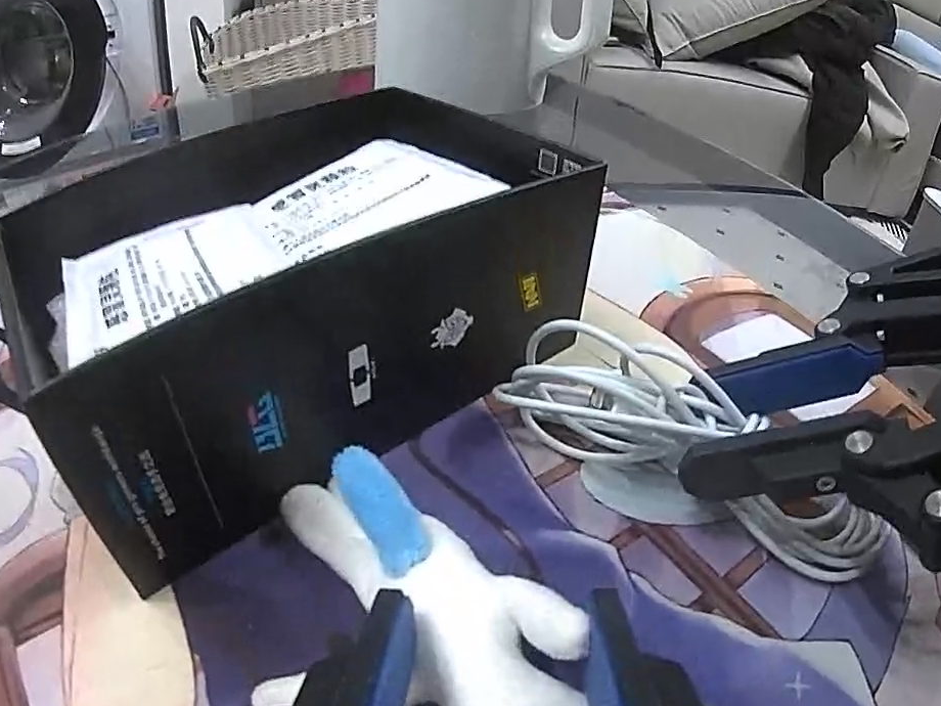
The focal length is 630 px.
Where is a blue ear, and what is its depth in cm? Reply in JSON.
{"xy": [375, 496], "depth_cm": 14.1}
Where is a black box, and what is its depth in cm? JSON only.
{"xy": [176, 436], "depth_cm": 12.9}
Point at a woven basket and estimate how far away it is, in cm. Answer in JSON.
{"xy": [250, 39], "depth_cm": 99.9}
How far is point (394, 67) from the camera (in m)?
0.433
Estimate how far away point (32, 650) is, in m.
0.132
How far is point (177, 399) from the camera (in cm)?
12.5
